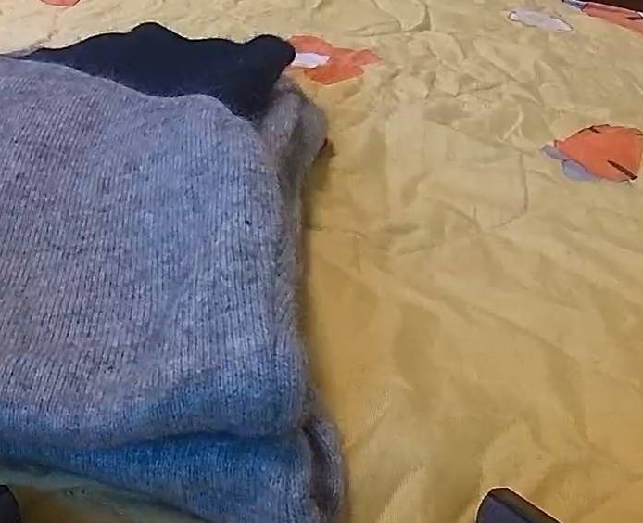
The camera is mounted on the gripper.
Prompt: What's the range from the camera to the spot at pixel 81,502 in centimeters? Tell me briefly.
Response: The spot at pixel 81,502 has a depth from the camera of 13.7 cm.

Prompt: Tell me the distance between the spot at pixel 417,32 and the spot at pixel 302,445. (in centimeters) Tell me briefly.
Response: Between the spot at pixel 417,32 and the spot at pixel 302,445, the distance is 42.7 cm.

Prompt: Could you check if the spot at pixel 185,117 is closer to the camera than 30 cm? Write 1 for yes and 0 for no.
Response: 1

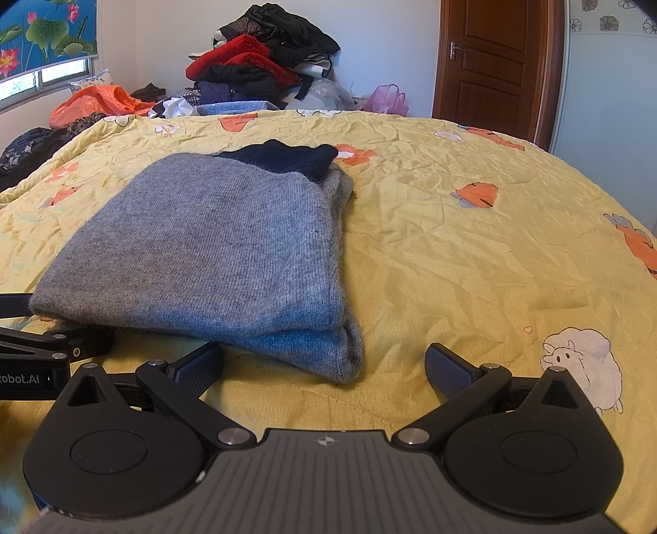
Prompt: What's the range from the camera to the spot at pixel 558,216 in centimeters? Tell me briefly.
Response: The spot at pixel 558,216 has a depth from the camera of 27.4 cm.

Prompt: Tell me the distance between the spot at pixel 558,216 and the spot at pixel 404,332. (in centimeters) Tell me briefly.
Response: Between the spot at pixel 558,216 and the spot at pixel 404,332, the distance is 27.7 cm.

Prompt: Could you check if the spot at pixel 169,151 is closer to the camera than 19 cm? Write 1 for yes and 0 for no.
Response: 0

